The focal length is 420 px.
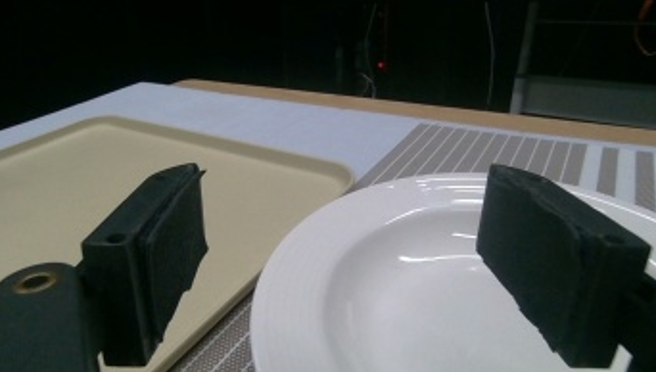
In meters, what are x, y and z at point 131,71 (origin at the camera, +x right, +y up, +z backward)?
(-0.617, 0.358, -1.269)

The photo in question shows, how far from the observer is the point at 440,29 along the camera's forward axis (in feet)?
5.355

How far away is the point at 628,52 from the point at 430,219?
1.501 m

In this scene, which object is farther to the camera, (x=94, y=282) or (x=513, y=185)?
(x=513, y=185)

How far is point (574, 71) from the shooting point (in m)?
1.465

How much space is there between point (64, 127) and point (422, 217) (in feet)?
1.462

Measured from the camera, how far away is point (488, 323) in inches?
8.02

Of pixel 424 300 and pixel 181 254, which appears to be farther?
pixel 424 300

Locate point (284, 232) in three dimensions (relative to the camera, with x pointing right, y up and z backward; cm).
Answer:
(-2.9, -3.2, -28.1)

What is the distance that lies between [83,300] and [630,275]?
8.5 centimetres

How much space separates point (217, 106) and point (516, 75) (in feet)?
4.405

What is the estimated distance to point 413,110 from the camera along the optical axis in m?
0.532

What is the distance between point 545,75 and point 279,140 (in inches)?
55.14

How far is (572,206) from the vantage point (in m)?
0.080

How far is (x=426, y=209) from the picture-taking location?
0.252m

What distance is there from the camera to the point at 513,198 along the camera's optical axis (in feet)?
0.295

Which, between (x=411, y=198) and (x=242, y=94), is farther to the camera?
(x=242, y=94)

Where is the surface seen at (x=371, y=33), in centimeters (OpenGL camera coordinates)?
(19.3, 69.2, -188.9)

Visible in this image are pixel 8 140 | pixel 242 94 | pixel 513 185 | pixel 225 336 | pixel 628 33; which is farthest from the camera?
pixel 628 33

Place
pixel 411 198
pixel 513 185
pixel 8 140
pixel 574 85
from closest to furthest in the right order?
pixel 513 185 → pixel 411 198 → pixel 8 140 → pixel 574 85

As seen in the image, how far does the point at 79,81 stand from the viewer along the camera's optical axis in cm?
113.4

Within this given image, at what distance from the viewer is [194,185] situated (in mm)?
89

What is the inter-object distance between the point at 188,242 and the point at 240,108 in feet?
1.553
